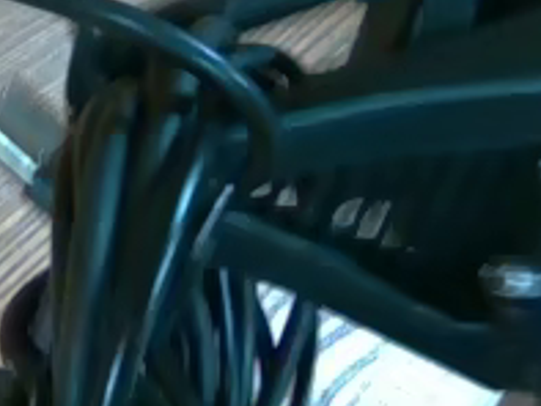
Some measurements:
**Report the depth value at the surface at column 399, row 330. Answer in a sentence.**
The distance between the lens and the surface at column 399, row 330 is 15.0 cm.

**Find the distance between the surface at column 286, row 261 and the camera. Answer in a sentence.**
The surface at column 286, row 261 is at a depth of 13.8 cm.

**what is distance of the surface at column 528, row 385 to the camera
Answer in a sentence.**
In this image, the depth of the surface at column 528, row 385 is roughly 16.1 cm.

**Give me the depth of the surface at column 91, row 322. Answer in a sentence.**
The camera is separated from the surface at column 91, row 322 by 9.4 cm.

